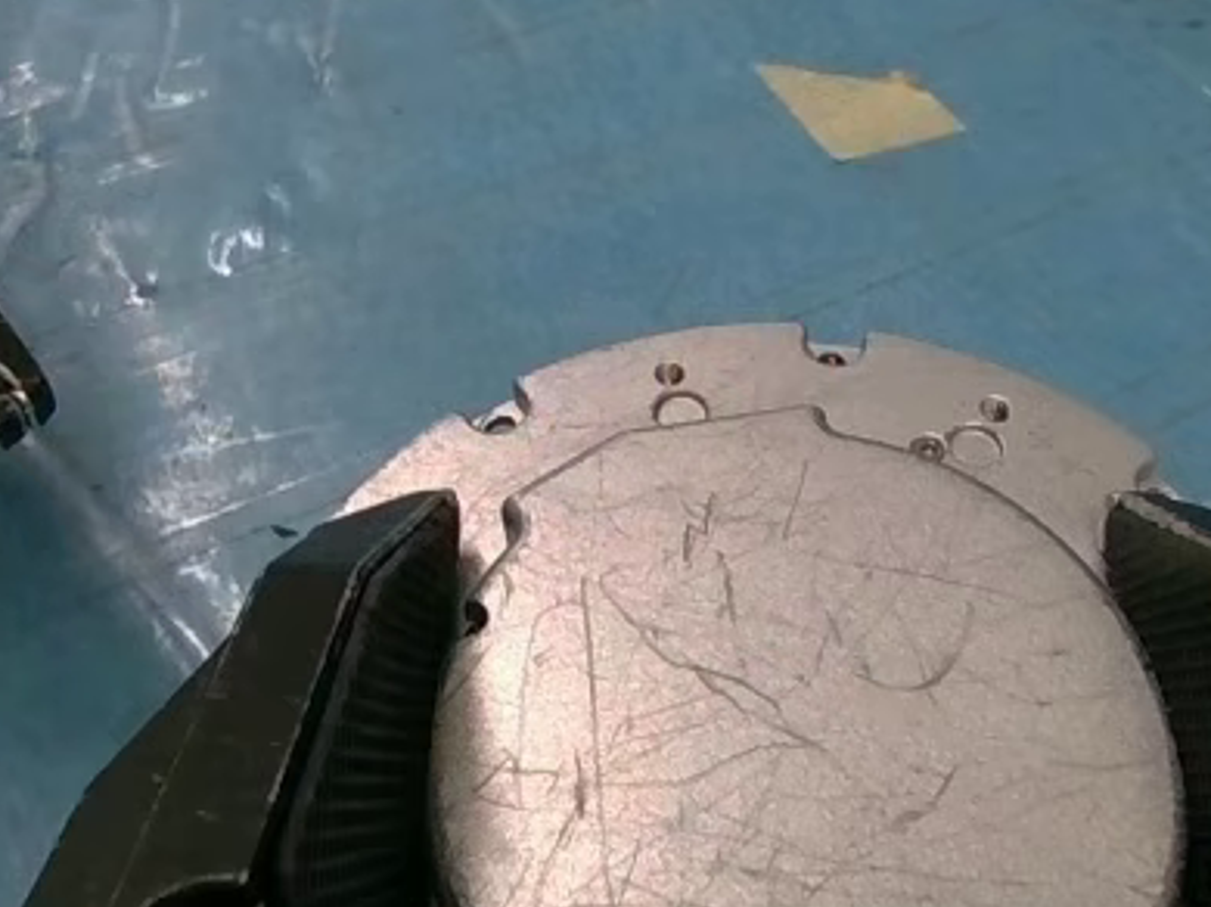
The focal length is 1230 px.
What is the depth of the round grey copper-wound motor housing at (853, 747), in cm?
8.6
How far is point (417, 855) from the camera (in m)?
0.085
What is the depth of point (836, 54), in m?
0.217
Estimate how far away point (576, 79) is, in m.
0.212
